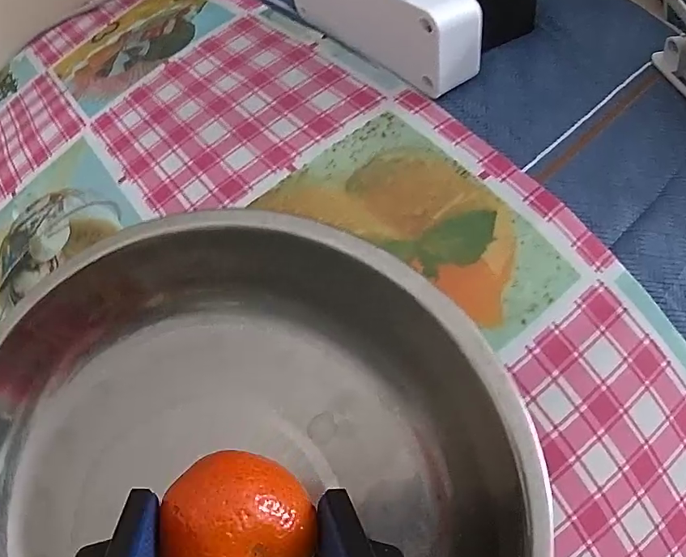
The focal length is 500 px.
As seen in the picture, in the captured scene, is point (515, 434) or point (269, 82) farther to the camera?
point (269, 82)

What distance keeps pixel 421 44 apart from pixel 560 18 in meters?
0.12

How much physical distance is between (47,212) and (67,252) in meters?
0.04

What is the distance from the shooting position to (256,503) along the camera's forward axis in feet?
0.32

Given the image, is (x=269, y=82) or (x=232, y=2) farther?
(x=232, y=2)

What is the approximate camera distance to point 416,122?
8.69 inches

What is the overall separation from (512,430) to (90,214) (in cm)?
21.8

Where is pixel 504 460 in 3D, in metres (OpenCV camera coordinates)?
(0.047, 0.047, 0.127)

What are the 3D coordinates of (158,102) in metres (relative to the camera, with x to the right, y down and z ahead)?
(-0.099, -0.105, 0.261)

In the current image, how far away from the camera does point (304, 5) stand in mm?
259

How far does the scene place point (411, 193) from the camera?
0.667 feet

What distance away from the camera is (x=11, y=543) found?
15.5 cm

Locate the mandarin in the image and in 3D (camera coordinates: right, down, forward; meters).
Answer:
(240, 525), at (-0.021, 0.053, 0.095)

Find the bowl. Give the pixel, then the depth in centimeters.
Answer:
(513, 406), 12.8 centimeters

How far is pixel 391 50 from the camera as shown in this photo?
0.744ft

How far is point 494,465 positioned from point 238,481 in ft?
0.24

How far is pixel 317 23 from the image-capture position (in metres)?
0.26

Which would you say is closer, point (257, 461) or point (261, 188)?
point (257, 461)

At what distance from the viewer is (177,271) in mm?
183
